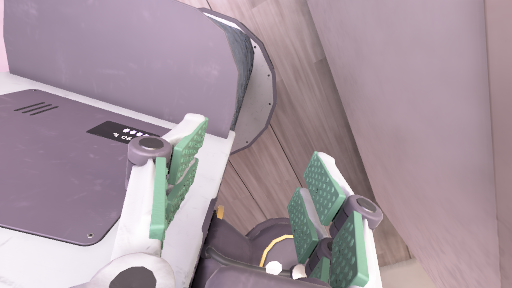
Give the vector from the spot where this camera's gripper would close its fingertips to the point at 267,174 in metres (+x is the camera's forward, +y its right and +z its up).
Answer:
(1.187, 0.074, -0.166)

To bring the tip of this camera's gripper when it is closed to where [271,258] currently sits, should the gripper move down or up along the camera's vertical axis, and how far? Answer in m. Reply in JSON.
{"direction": "down", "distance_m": 0.079}

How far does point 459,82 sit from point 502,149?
0.112 metres

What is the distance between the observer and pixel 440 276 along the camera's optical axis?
76.9 centimetres

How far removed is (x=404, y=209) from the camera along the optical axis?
0.843m

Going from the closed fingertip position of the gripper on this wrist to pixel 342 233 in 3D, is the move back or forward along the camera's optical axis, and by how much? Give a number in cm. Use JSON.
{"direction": "back", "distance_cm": 4.4}

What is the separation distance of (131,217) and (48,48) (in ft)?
1.197

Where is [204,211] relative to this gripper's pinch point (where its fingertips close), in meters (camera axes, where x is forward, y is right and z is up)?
(0.062, -0.044, -0.040)

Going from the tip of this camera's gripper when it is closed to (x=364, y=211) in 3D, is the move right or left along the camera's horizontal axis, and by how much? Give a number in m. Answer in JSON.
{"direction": "right", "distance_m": 0.050}

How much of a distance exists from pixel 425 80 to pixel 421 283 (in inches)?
67.47

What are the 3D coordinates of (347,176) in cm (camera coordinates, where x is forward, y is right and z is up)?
(130.6, 55.6, -19.8)

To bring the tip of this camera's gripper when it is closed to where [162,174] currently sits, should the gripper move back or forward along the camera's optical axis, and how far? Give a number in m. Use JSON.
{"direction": "back", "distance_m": 0.061}

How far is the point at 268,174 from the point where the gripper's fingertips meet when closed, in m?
1.201

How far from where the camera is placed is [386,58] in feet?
1.567

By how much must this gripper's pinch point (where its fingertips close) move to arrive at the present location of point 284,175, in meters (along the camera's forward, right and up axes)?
(1.186, 0.178, -0.172)

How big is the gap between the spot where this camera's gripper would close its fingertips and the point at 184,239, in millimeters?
80

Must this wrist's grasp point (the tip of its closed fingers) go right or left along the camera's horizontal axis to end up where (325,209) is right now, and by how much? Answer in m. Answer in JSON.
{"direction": "right", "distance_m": 0.038}

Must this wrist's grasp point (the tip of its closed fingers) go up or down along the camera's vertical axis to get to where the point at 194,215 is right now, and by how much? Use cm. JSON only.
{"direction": "down", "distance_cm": 4.1}

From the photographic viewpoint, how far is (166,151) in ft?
0.280

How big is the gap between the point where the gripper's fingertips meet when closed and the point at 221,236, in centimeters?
8.5
